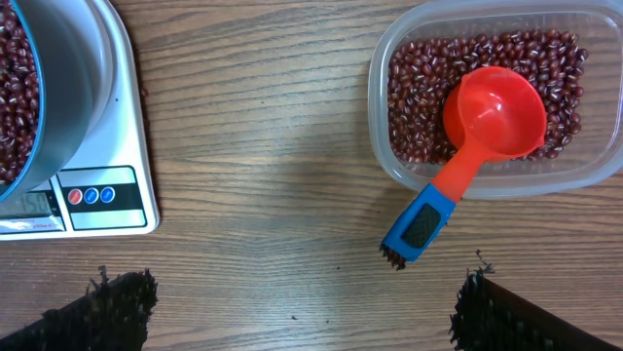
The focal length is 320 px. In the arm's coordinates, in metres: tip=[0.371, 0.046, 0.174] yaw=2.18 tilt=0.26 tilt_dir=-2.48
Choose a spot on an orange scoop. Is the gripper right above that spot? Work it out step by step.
Orange scoop: pixel (494, 110)
Where the gripper would land: (312, 178)
Offset right in the picture ≈ 0.127 m
Offset up in the picture ≈ 0.059 m
Picture right, in the arm's axes = (cos(yaw), sin(yaw)) = (cos(2.18), sin(2.18)) = (-0.572, 0.820)
Picture up, in the arm's axes = (-sin(yaw), cos(yaw)) = (-0.820, -0.572)
Move = offset right × picture right + offset up × picture up = 0.127 × (-0.572, 0.820) + 0.059 × (-0.820, -0.572) = (-0.121, 0.070) m
New position = tip + move = (0.371, 0.046) + (-0.121, 0.070) = (0.250, 0.116) m
Length of the move = √((-0.121)² + 0.070²) = 0.140 m
Lined up (within 0.02 m)? 0.140 ≥ 0.02, so no
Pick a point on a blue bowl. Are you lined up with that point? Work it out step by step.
Blue bowl: pixel (65, 91)
Where the gripper would land: (312, 178)
Offset right in the picture ≈ -0.144 m
Offset up in the picture ≈ 0.066 m
Picture right, in the arm's axes = (cos(yaw), sin(yaw)) = (cos(2.18), sin(2.18)) = (-0.572, 0.820)
Picture up, in the arm's axes = (-sin(yaw), cos(yaw)) = (-0.820, -0.572)
Move = offset right × picture right + offset up × picture up = -0.144 × (-0.572, 0.820) + 0.066 × (-0.820, -0.572) = (0.028, -0.156) m
New position = tip + move = (0.371, 0.046) + (0.028, -0.156) = (0.399, -0.110) m
Length of the move = √(0.028² + (-0.156)²) = 0.158 m
Lined up (within 0.02 m)? 0.158 ≥ 0.02, so no
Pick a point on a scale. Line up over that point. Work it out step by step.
Scale: pixel (93, 201)
Where the gripper would land: (312, 178)
Offset right in the picture ≈ -0.185 m
Offset up in the picture ≈ -0.019 m
Picture right, in the arm's axes = (cos(yaw), sin(yaw)) = (cos(2.18), sin(2.18)) = (-0.572, 0.820)
Picture up, in the arm's axes = (-sin(yaw), cos(yaw)) = (-0.820, -0.572)
Move = offset right × picture right + offset up × picture up = -0.185 × (-0.572, 0.820) + (-0.019) × (-0.820, -0.572) = (0.121, -0.141) m
New position = tip + move = (0.371, 0.046) + (0.121, -0.141) = (0.492, -0.095) m
Length of the move = √(0.121² + (-0.141)²) = 0.186 m
Lined up already (within 0.02 m)? 0.186 ≥ 0.02, so no
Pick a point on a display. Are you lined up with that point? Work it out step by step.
Display: pixel (31, 205)
Where the gripper would land: (312, 178)
Offset right in the picture ≈ -0.239 m
Offset up in the picture ≈ -0.023 m
Picture right, in the arm's axes = (cos(yaw), sin(yaw)) = (cos(2.18), sin(2.18)) = (-0.572, 0.820)
Picture up, in the arm's axes = (-sin(yaw), cos(yaw)) = (-0.820, -0.572)
Move = offset right × picture right + offset up × picture up = -0.239 × (-0.572, 0.820) + (-0.023) × (-0.820, -0.572) = (0.156, -0.183) m
New position = tip + move = (0.371, 0.046) + (0.156, -0.183) = (0.527, -0.137) m
Length of the move = √(0.156² + (-0.183)²) = 0.240 m
Lined up (within 0.02 m)? 0.240 ≥ 0.02, so no
